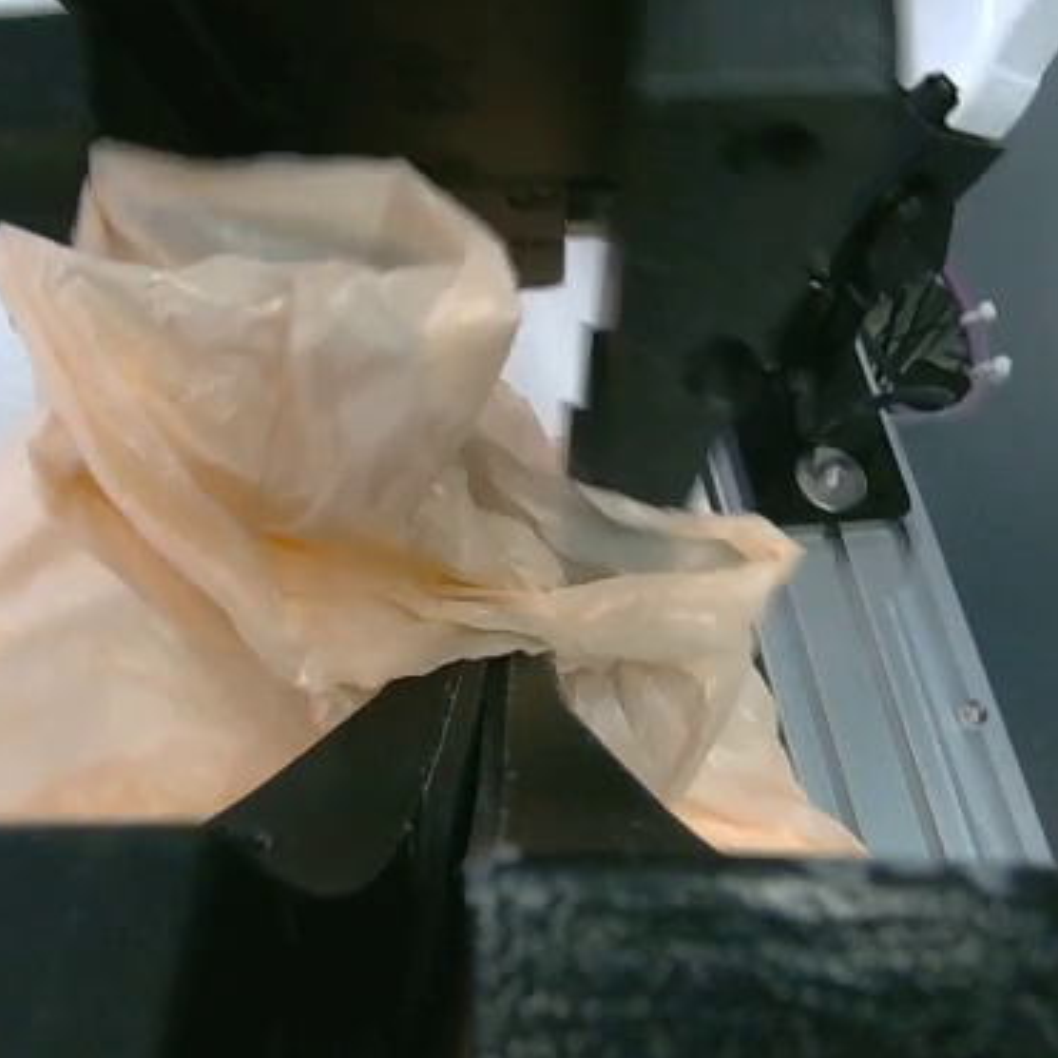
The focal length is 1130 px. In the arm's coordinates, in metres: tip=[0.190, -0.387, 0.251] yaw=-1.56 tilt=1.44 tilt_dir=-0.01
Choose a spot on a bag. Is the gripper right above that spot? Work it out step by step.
Bag: at (278, 466)
Spot straight below the gripper: (490, 635)
Gap right in the image: about -0.026 m
Gap up in the image: about 0.002 m
Image right, in the arm's axes = (cos(yaw), sin(yaw)) = (cos(-1.56), sin(-1.56)) = (0.011, -1.000)
Image up, in the arm's axes = (-sin(yaw), cos(yaw)) = (1.000, 0.011)
Move = gap right * image right + gap up * image up = -0.026 * (0.011, -1.000) + 0.002 * (1.000, 0.011) = (0.002, 0.026) m
Target = tip + move = (0.190, -0.387) + (0.002, 0.026) = (0.192, -0.361) m
Distance to move = sqrt(0.002^2 + 0.026^2) = 0.026 m
Lined up (within 0.02 m)? 0.026 >= 0.02, so no
